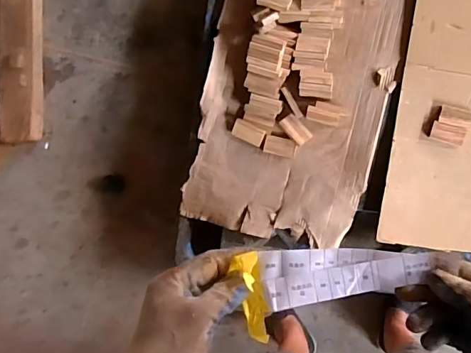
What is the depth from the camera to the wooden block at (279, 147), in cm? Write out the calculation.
Opposite edges: (264, 142), (295, 150)
True size across the line of sight ≈ 8.4 cm
Size in pixels = √((295 − 264)² + (150 − 142)²) = 32 px
Focal length ≈ 450 px
Depth = focal length × true size ÷ size in pixels = 450 × 8.4 ÷ 32 = 118.1 cm
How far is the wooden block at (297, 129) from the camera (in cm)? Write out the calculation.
Opposite edges: (284, 116), (306, 142)
True size across the line of sight ≈ 8.7 cm
Size in pixels = √((306 − 284)² + (142 − 116)²) = 34 px
Depth = focal length × true size ÷ size in pixels = 450 × 8.7 ÷ 34 = 115.1 cm
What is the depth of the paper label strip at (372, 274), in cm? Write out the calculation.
Opposite edges: (261, 279), (457, 266)
True size across the line of sight ≈ 18.9 cm
Size in pixels = √((457 − 261)² + (279 − 266)²) = 196 px
Depth = focal length × true size ÷ size in pixels = 450 × 18.9 ÷ 196 = 43.4 cm
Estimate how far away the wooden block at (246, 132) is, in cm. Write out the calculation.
Opposite edges: (233, 125), (263, 140)
True size across the line of sight ≈ 8.8 cm
Size in pixels = √((263 − 233)² + (140 − 125)²) = 34 px
Depth = focal length × true size ÷ size in pixels = 450 × 8.8 ÷ 34 = 116.5 cm
